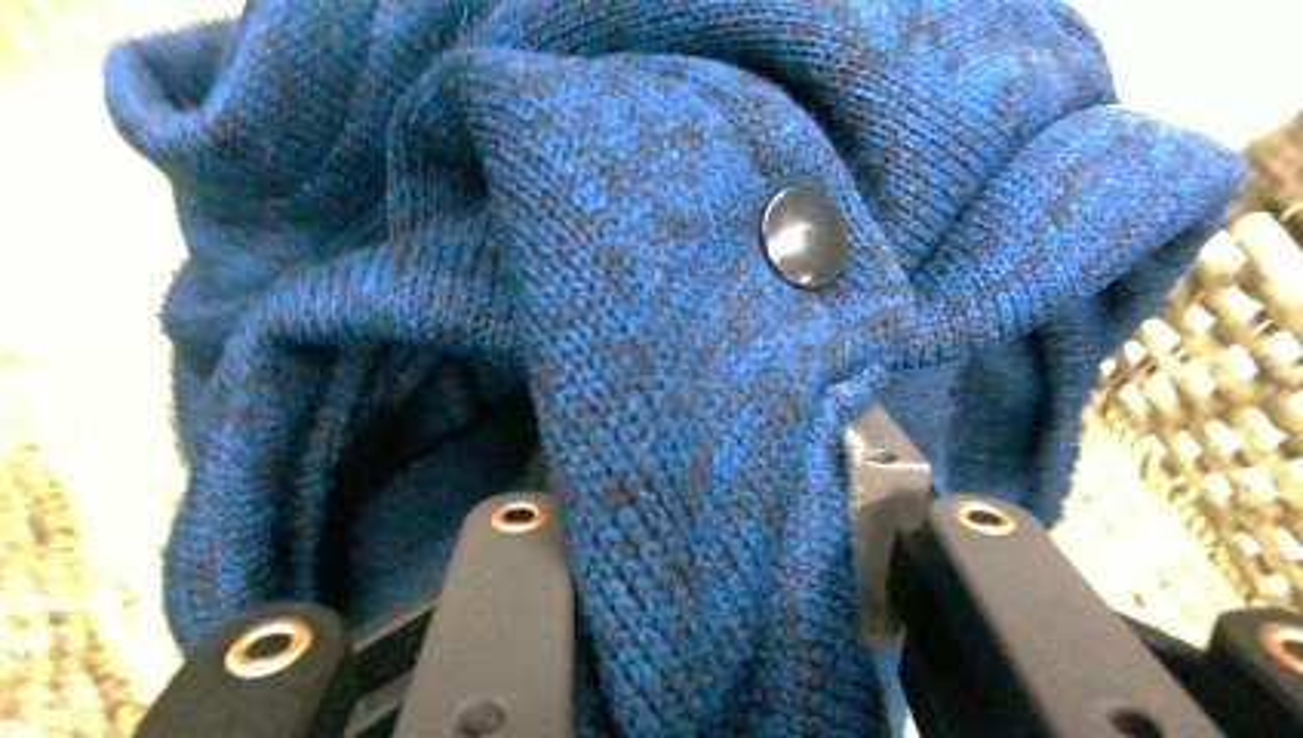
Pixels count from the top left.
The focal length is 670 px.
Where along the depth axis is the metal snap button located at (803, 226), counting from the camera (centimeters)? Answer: 7.6 centimeters
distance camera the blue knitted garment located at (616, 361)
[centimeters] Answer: 6.7 centimeters
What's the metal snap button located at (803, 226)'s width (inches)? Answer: 0.4 inches
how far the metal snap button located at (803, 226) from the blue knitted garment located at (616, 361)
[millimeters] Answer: 28 millimeters
